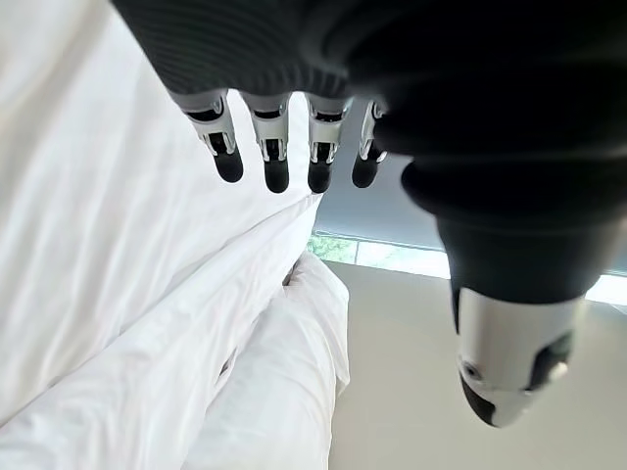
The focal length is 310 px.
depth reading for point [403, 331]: 120 cm
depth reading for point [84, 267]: 30 cm
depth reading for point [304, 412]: 68 cm
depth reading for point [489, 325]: 7 cm
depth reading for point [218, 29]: 6 cm
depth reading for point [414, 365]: 107 cm
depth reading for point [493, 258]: 6 cm
